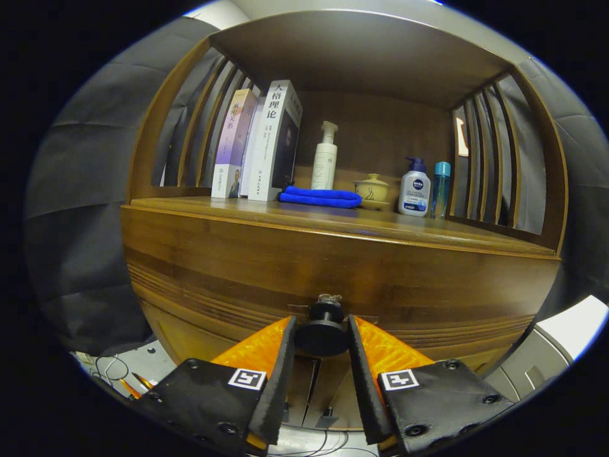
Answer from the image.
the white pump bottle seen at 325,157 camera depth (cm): 37.5
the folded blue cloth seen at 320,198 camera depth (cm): 32.9
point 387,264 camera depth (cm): 13.4
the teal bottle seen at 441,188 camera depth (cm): 35.6
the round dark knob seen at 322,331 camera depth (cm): 11.5
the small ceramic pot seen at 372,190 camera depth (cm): 37.7
